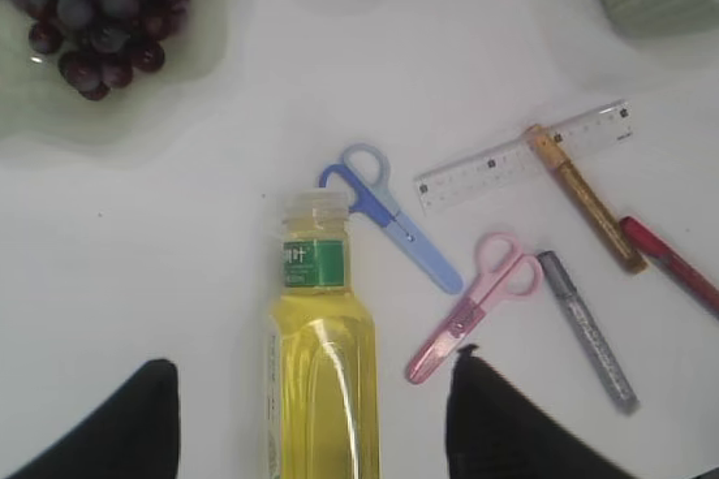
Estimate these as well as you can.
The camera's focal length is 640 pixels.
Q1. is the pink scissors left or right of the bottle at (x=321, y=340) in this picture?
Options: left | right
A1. right

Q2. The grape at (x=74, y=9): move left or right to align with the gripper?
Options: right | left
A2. right

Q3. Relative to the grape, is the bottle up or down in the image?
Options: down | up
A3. down

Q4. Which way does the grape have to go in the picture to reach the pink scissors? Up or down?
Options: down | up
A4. down

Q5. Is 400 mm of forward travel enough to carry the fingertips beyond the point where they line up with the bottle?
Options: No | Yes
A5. Yes

